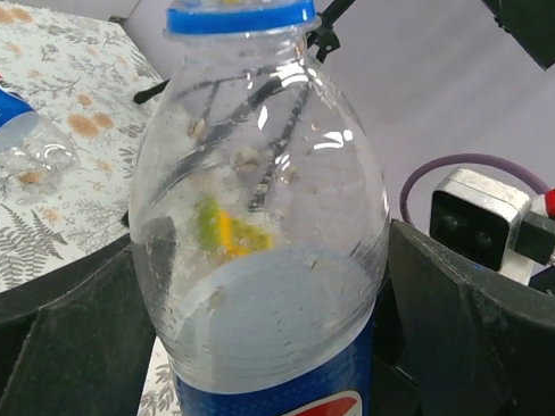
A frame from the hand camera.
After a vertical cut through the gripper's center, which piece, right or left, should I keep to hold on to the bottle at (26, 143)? Left
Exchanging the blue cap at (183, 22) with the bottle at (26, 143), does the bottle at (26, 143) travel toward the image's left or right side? Right
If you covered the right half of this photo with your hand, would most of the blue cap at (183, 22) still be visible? Yes
